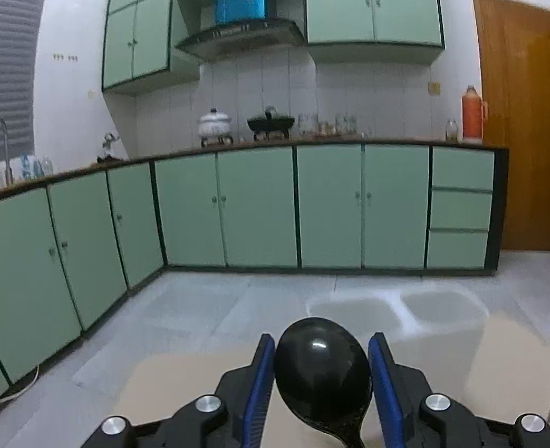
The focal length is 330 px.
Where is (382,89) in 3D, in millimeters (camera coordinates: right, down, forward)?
(710, -956, 2036)

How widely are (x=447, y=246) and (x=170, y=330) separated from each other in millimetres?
1548

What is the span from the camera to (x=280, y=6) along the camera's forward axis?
2.058m

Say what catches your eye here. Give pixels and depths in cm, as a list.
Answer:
- black plastic spoon (322,375): 10.0 cm

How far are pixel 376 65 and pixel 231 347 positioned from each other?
199.0cm

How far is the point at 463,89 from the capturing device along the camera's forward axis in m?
1.870

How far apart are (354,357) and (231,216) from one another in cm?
187.4

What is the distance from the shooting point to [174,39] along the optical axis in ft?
6.374

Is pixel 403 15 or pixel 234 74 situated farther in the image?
pixel 234 74

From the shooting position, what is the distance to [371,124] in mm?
2114

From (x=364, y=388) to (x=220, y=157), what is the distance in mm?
1869

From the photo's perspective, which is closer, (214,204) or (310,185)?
(310,185)

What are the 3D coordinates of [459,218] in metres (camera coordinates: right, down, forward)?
(1.016, -0.048, 1.595)

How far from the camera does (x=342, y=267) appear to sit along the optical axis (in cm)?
185.8

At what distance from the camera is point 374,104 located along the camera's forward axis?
6.810ft

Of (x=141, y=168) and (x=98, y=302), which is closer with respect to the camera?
(x=98, y=302)

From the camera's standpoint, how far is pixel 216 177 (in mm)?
1918

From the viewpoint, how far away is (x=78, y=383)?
1.025 m
